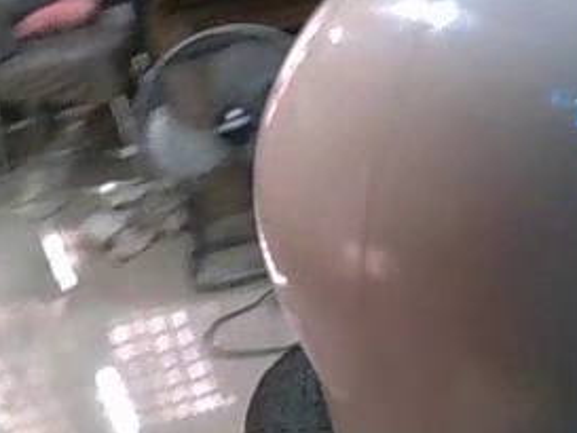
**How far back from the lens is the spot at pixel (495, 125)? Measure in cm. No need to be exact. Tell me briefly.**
In this image, the depth of the spot at pixel (495, 125) is roughly 6 cm.

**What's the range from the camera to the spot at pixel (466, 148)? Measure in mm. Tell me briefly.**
Measured from the camera, the spot at pixel (466, 148) is 65 mm away.

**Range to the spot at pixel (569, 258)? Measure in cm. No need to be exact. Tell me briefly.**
The spot at pixel (569, 258) lies at roughly 7 cm from the camera.

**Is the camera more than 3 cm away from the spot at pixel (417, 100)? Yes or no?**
yes

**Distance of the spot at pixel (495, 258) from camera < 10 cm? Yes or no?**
yes

